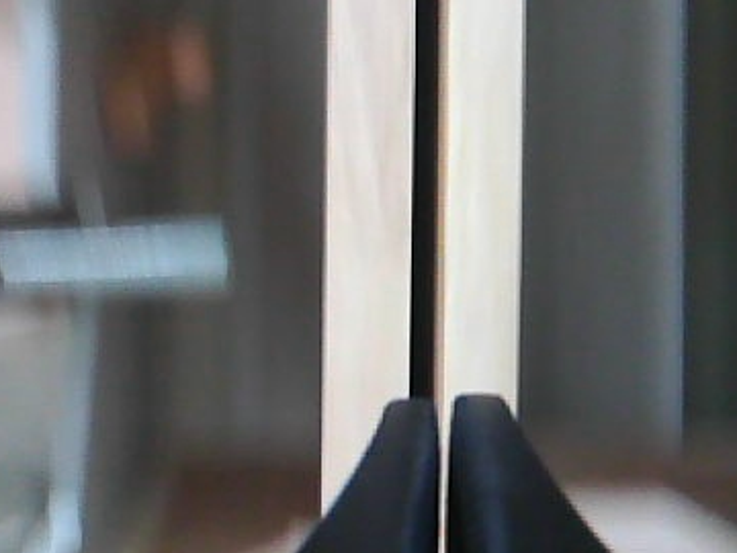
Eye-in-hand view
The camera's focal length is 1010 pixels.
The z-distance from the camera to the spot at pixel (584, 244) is 24.0 in.
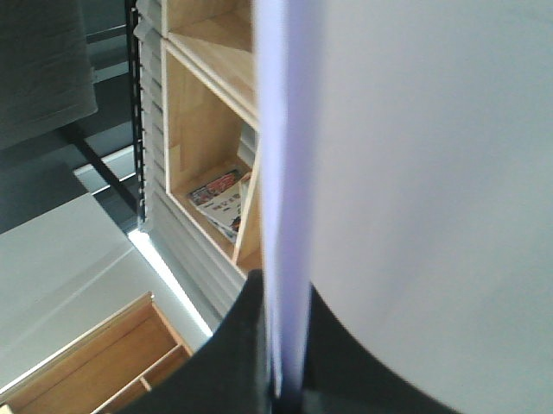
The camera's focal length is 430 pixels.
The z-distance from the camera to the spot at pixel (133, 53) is 52.5 in.
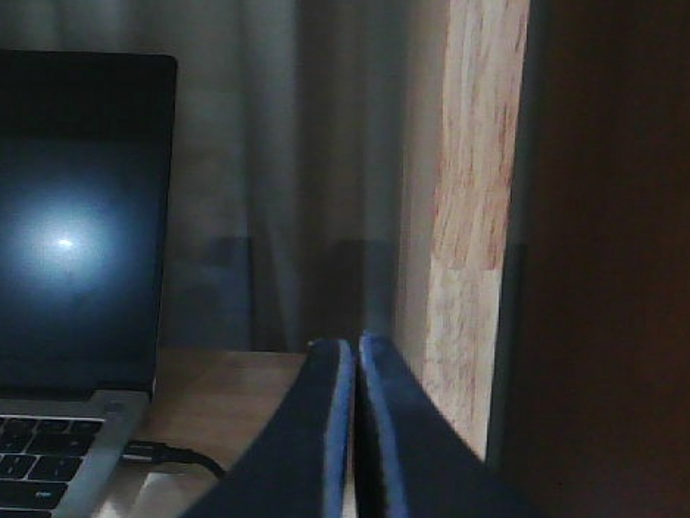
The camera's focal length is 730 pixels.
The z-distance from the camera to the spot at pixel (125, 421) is 17.6 in.
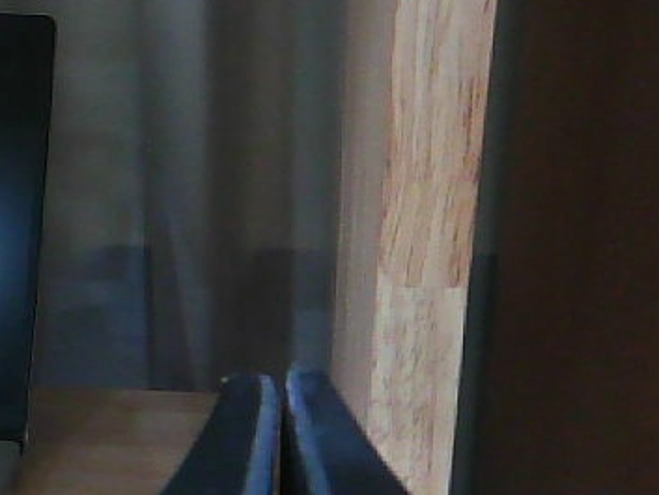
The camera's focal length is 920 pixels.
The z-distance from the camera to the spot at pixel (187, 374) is 26.0 in.
